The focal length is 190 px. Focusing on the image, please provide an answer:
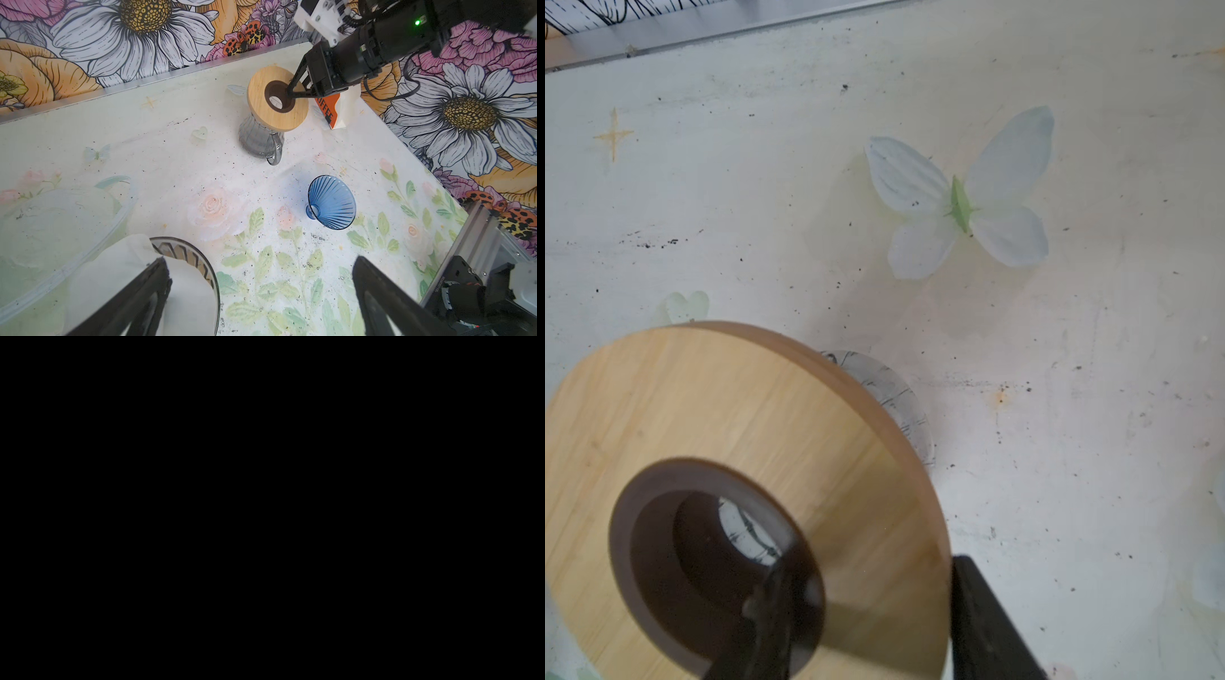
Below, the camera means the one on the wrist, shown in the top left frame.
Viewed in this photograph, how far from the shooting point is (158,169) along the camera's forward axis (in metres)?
0.378

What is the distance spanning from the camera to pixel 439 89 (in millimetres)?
518

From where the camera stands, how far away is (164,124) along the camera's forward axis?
42.1 cm

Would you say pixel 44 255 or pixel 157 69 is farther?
pixel 157 69

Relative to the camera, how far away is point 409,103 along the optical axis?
1.924ft

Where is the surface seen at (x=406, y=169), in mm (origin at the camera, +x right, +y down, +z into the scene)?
(406, 22, 532)

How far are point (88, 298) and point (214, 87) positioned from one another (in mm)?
455

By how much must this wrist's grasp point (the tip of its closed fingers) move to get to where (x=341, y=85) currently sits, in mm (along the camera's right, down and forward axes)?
(120, -157, 188)

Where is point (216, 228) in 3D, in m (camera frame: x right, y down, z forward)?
(-0.086, 0.117, 0.354)

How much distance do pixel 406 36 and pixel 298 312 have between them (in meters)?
0.406

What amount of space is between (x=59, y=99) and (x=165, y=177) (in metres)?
0.296

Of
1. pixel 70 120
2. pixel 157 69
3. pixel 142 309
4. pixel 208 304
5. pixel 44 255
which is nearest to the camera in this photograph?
pixel 142 309

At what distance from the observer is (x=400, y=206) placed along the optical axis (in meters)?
0.473

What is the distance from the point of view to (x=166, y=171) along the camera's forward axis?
37.9 cm

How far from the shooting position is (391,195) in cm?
48.1

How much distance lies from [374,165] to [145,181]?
0.550 meters

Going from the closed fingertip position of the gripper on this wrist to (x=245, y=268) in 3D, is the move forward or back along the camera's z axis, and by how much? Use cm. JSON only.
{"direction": "forward", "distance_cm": 24.3}

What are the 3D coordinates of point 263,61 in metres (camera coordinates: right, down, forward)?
(0.002, -0.293, 0.589)

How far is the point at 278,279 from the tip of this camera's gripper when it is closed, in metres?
0.290

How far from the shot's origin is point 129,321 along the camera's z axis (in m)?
0.069

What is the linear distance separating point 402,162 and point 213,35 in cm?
62.1

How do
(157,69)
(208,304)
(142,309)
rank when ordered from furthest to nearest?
(157,69)
(208,304)
(142,309)

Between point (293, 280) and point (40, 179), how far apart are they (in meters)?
0.473

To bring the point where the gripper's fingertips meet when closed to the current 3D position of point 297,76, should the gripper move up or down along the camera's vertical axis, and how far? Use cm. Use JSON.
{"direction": "up", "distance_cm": 18.8}

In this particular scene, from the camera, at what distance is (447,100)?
0.515 metres

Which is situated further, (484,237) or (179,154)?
(484,237)

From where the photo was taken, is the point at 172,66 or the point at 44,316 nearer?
the point at 44,316
